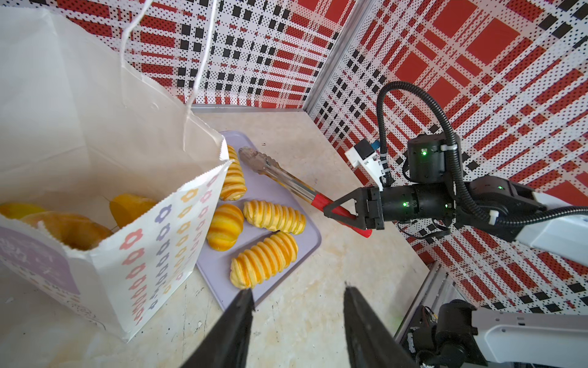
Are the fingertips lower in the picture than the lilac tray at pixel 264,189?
yes
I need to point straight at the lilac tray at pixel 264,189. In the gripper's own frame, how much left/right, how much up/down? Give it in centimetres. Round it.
left: 8; down: 16
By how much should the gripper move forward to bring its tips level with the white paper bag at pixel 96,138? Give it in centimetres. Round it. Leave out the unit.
21
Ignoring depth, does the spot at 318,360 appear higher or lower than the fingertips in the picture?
lower
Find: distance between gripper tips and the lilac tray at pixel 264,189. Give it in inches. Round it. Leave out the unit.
17
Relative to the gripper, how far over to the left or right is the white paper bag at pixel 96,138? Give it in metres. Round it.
left: 0.26
